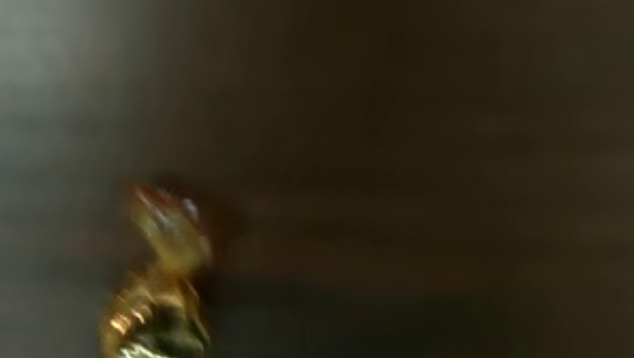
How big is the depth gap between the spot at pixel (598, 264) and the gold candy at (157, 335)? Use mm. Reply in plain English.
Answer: Compared with the gold candy at (157, 335), the spot at pixel (598, 264) is farther from the lens by 23 millimeters.
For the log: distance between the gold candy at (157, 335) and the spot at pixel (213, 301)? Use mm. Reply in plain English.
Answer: From the gold candy at (157, 335) to the spot at pixel (213, 301) it is 14 millimeters.
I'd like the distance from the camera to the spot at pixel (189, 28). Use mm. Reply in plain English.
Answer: The spot at pixel (189, 28) sits 123 millimeters from the camera.
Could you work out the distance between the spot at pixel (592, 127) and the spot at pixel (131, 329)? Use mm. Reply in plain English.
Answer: The vector from the spot at pixel (592, 127) to the spot at pixel (131, 329) has a length of 93 millimeters.
